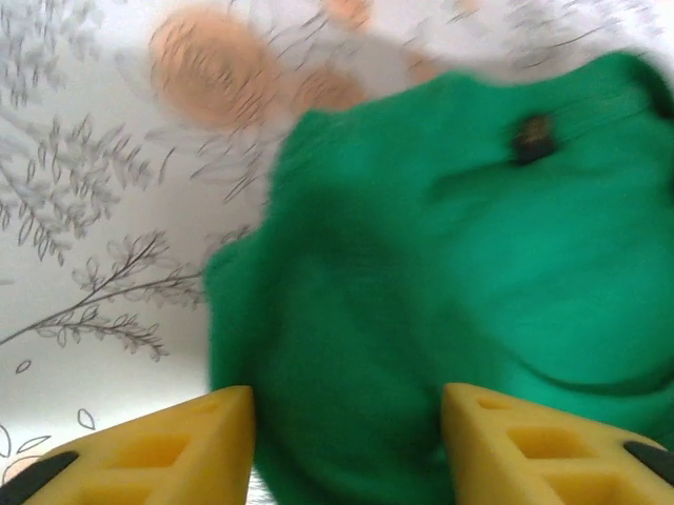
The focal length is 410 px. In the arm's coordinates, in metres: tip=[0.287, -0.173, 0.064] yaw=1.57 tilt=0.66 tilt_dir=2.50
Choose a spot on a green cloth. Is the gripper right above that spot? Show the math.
Green cloth: pixel (352, 346)
Going straight down, the gripper lands at: (346, 402)
Offset right in the image ≈ 0.002 m
Offset up in the image ≈ 0.012 m
Image right, in the arm's axes = (cos(yaw), sin(yaw)) = (cos(1.57), sin(1.57)) = (0.001, 1.000)
Image up, in the arm's axes = (-sin(yaw), cos(yaw)) = (-1.000, 0.001)
Move = offset right · image right + offset up · image up = 0.002 · (0.001, 1.000) + 0.012 · (-1.000, 0.001) = (-0.012, 0.002) m
Goal = tip + move = (0.287, -0.173) + (-0.012, 0.002) = (0.275, -0.171) m
Distance to move = √((-0.012)² + 0.002²) = 0.012 m
Lined up (within 0.02 m)? 0.012 < 0.02, so yes
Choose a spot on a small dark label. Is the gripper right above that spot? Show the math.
Small dark label: pixel (534, 144)
Going straight down, the gripper lands at: (346, 402)
Offset right in the image ≈ 0.076 m
Offset up in the image ≈ 0.073 m
Image right, in the arm's axes = (cos(yaw), sin(yaw)) = (cos(1.57), sin(1.57)) = (0.001, 1.000)
Image up, in the arm's axes = (-sin(yaw), cos(yaw)) = (-1.000, 0.001)
Move = offset right · image right + offset up · image up = 0.076 · (0.001, 1.000) + 0.073 · (-1.000, 0.001) = (-0.073, 0.076) m
Goal = tip + move = (0.287, -0.173) + (-0.073, 0.076) = (0.214, -0.097) m
Distance to move = √((-0.073)² + 0.076²) = 0.105 m
Lined up (within 0.02 m)? 0.105 ≥ 0.02, so no
